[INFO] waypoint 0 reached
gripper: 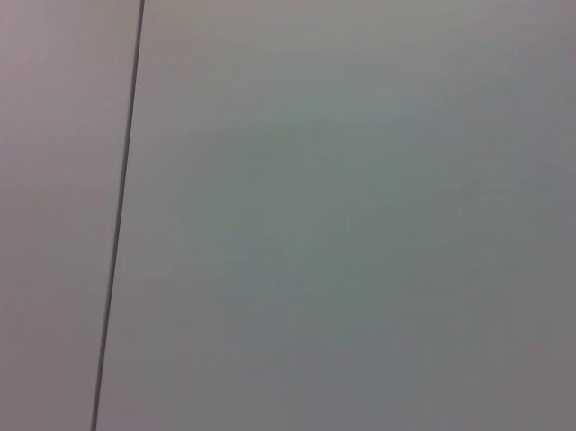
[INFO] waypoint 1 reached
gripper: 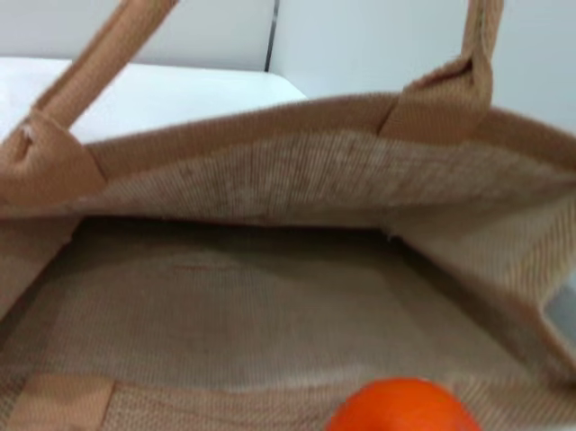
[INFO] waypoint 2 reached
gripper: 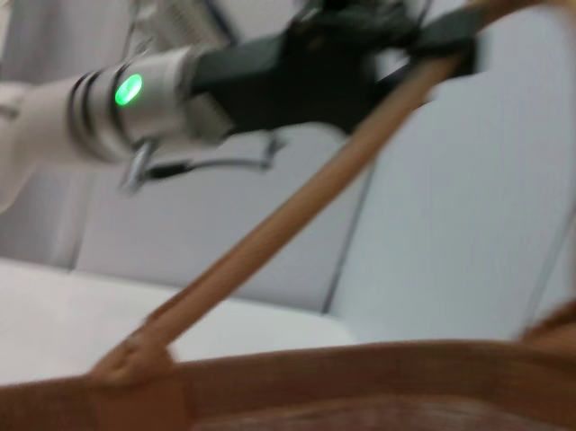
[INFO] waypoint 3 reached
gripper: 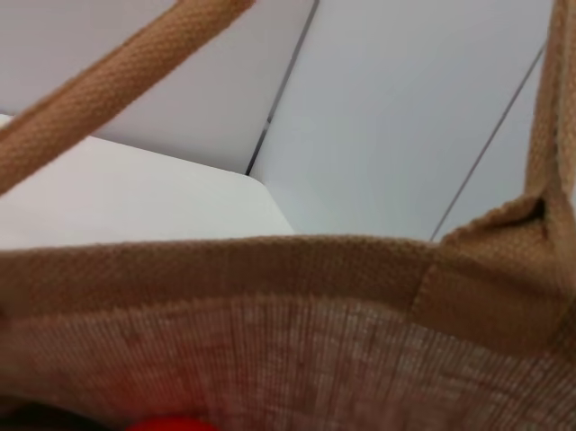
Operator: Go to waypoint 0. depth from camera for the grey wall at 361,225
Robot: 33.0 cm
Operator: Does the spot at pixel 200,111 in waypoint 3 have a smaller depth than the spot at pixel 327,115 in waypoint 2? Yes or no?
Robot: no
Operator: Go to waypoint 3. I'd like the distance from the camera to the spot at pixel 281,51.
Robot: 73.0 cm
